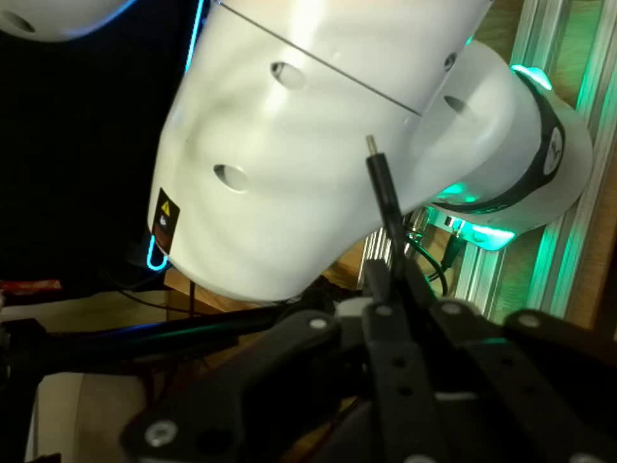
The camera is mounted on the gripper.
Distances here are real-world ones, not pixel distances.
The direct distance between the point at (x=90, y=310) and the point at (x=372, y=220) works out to 191.7 centimeters.
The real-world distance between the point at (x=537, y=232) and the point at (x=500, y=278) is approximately 6.2 centimeters.
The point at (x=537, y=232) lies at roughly 48.4 centimeters from the camera.
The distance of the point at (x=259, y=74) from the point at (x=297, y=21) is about 2.3 centimeters.
